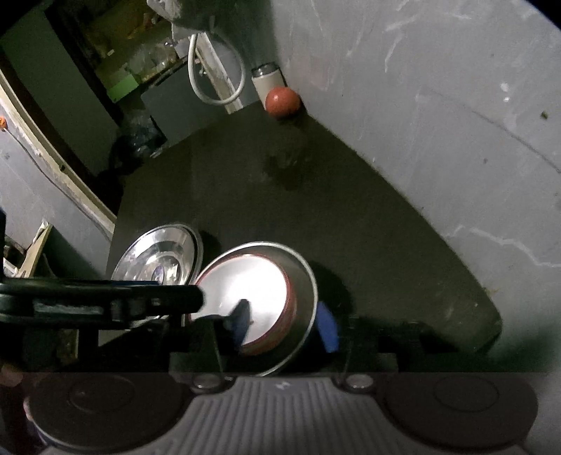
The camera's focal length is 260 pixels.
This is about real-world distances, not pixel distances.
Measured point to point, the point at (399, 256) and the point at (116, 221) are 22.6 inches apart.
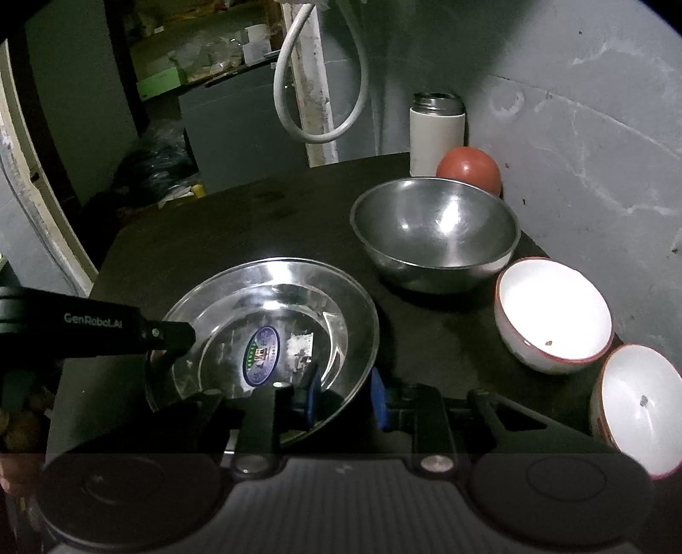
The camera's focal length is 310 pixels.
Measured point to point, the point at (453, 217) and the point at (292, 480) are 9.6 inches apart.
